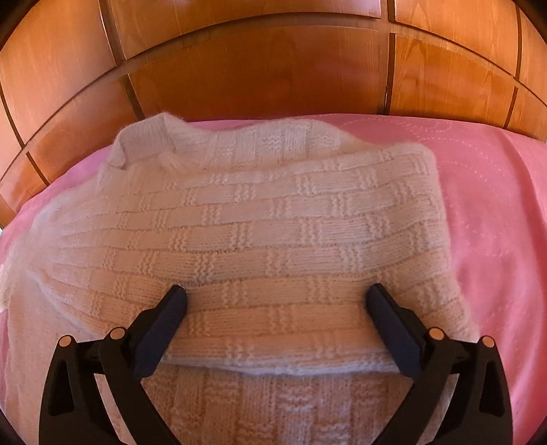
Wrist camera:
If I'm looking through this camera, how far away is point column 331, row 166 (metres)?
Answer:
The image puts point column 331, row 166 at a depth of 0.140 meters.
How far off is point column 267, row 232 from point column 294, row 159 (metres)?
Answer:
The distance of point column 294, row 159 from point column 267, row 232 is about 0.065 meters.
Measure the straight-line distance from point column 320, row 84 to point column 340, row 86. I need it in metres.
Answer:
Taking depth into account, point column 320, row 84 and point column 340, row 86 are 0.032 meters apart.
